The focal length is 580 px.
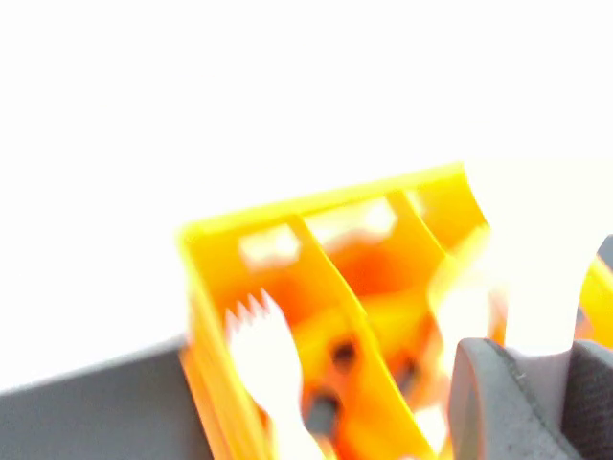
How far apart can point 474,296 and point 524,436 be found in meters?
0.247

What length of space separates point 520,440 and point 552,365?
0.038m

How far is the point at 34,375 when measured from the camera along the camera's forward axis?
0.387 m

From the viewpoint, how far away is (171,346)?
16.45 inches

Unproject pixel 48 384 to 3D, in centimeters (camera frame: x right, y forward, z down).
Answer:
(-16.8, 38.5, 9.7)

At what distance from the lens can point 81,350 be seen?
0.396 m

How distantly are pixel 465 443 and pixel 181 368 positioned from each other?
0.332 m

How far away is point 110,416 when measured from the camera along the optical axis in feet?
1.244

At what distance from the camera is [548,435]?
0.255 feet

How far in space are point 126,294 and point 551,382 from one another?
0.329 m

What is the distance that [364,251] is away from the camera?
39.5 cm

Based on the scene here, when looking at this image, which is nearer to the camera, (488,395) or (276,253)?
(488,395)

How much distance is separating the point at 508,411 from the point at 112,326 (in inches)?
13.81

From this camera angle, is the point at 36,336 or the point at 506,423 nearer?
the point at 506,423

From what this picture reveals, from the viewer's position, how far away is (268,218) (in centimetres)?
32.4

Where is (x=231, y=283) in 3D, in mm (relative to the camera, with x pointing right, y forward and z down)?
(-43, 345, 27)

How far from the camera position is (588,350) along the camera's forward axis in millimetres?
105

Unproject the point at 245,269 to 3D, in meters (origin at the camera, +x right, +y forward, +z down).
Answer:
(-0.034, 0.343, 0.019)

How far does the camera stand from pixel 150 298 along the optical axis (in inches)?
15.70

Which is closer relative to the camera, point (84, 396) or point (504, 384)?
point (504, 384)
